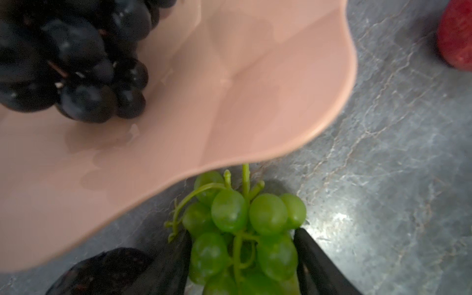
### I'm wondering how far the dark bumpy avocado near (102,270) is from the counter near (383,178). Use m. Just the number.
0.159

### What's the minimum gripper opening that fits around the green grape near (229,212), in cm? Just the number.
1.8

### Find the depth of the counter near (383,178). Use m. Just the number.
0.103

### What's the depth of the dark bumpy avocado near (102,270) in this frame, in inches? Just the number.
3.0

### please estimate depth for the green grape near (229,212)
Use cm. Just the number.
7.9

